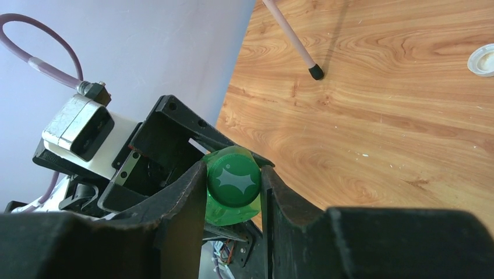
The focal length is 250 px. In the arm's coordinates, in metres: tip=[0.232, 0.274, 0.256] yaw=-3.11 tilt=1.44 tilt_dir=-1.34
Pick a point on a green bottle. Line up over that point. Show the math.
Green bottle: at (233, 171)
Where the gripper would land: (424, 207)
Offset right in the image ≈ 0.015 m (as if seen from straight overhead; perspective puts the point's pixel left of the landing spot)
Offset up in the image ≈ -0.007 m (as if seen from straight overhead; perspective puts the point's pixel above the landing spot)
Image right, in the arm's axes = (cos(yaw), sin(yaw)) = (cos(-3.11), sin(-3.11)) = (-1.000, -0.032)
Image up, in the arm's axes = (-sin(yaw), cos(yaw)) = (0.032, -1.000)
Move = offset right * image right + offset up * image up = 0.015 * (-1.000, -0.032) + (-0.007) * (0.032, -1.000) = (-0.015, 0.007) m
Target = tip + move = (0.232, 0.274) + (-0.015, 0.007) = (0.217, 0.281) m
Length of the move = sqrt((-0.015)^2 + 0.007^2) = 0.017 m
Lined up already (within 0.02 m)? 0.017 < 0.02, so yes
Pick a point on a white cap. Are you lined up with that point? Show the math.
White cap: at (480, 60)
Where the gripper would land: (424, 207)
Offset right in the image ≈ 0.093 m
Offset up in the image ≈ 0.128 m
Image right, in the arm's axes = (cos(yaw), sin(yaw)) = (cos(-3.11), sin(-3.11)) = (-1.000, -0.032)
Image up, in the arm's axes = (-sin(yaw), cos(yaw)) = (0.032, -1.000)
Move = offset right * image right + offset up * image up = 0.093 * (-1.000, -0.032) + 0.128 * (0.032, -1.000) = (-0.089, -0.131) m
Target = tip + move = (0.232, 0.274) + (-0.089, -0.131) = (0.143, 0.143) m
Length of the move = sqrt((-0.089)^2 + (-0.131)^2) = 0.158 m
Lined up (within 0.02 m)? 0.158 >= 0.02, so no
